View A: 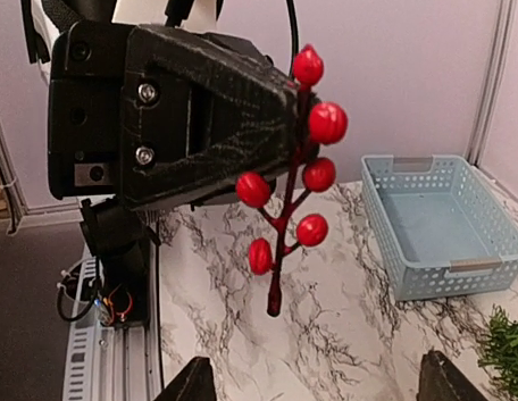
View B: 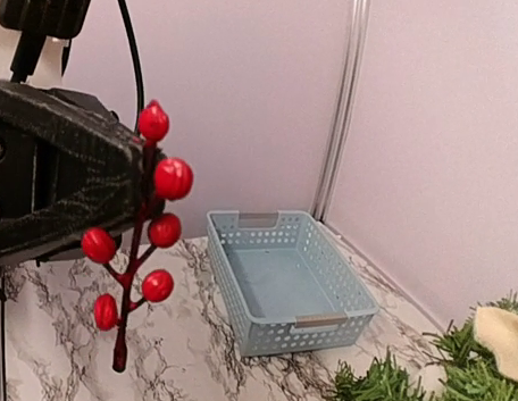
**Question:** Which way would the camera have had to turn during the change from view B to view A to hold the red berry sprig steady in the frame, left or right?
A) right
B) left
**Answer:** A

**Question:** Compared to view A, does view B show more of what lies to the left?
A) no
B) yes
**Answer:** A

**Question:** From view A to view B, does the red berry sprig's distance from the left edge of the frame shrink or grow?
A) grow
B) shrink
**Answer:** B

